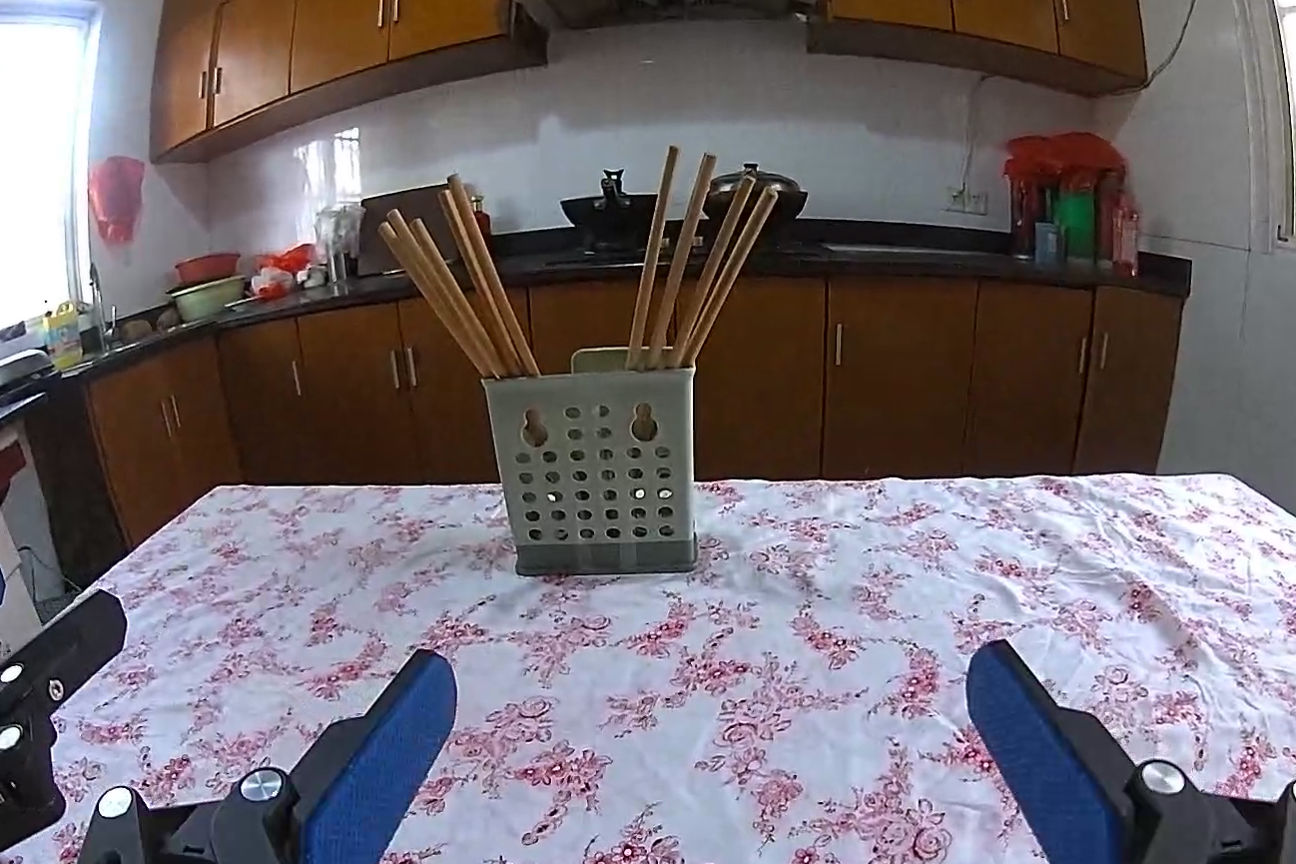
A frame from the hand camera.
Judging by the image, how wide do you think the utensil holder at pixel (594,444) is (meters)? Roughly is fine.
Something like 0.12 meters.
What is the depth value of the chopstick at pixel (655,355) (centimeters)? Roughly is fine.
About 35 centimeters.
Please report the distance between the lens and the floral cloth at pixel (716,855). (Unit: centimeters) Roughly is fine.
About 21 centimeters.
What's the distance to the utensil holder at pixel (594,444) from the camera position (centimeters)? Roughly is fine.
Estimated at 37 centimeters.
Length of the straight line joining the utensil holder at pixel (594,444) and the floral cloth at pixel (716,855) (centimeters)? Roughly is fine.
I get 24 centimeters.
